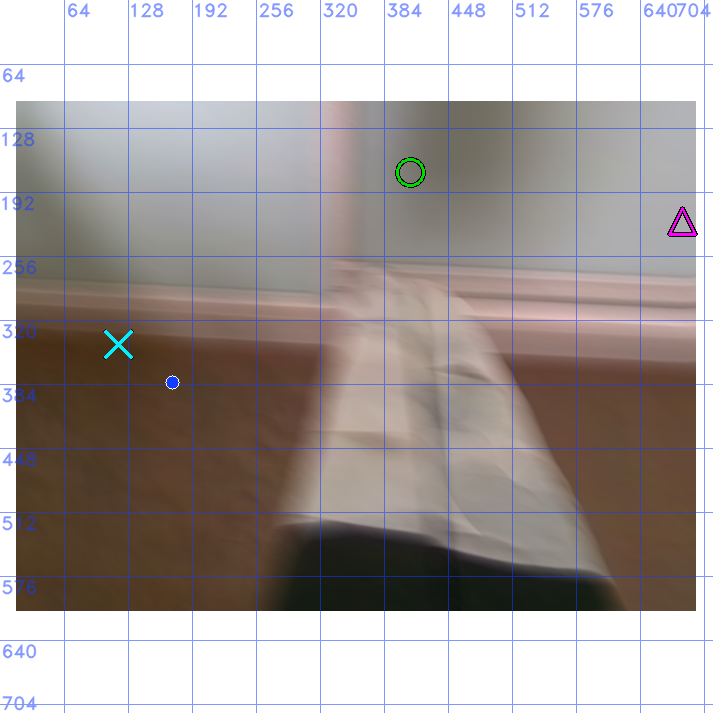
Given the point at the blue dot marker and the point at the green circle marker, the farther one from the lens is the point at the blue dot marker.
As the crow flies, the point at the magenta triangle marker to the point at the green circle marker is 0.227m.
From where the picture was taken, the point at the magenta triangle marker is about 0.556m away.
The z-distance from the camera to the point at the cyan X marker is 0.737m.
